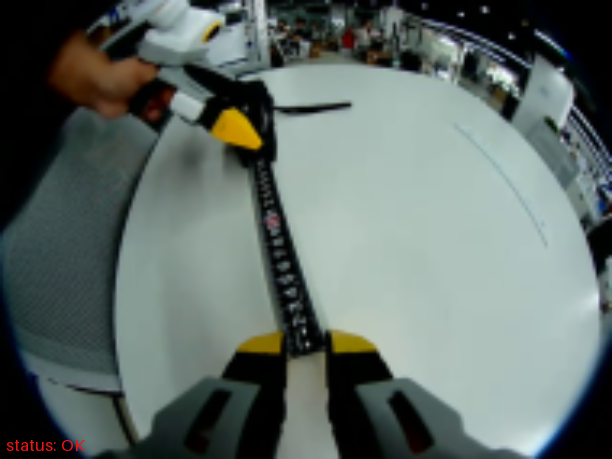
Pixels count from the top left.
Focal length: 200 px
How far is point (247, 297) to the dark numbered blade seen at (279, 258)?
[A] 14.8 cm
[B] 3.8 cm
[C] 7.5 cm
B
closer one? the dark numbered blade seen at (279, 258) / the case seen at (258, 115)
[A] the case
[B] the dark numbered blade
B
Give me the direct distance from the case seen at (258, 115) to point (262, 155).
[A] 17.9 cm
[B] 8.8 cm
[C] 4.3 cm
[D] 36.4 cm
C
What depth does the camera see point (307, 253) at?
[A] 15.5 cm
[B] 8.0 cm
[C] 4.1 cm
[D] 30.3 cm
A
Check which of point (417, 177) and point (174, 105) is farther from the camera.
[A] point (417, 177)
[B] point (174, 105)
A
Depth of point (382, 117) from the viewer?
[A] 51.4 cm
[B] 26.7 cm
B
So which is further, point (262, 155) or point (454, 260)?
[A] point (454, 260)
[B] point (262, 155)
B
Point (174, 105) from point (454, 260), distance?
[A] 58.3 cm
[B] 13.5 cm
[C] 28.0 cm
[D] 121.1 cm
C
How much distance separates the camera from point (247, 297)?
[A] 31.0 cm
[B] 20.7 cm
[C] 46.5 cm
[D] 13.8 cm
D
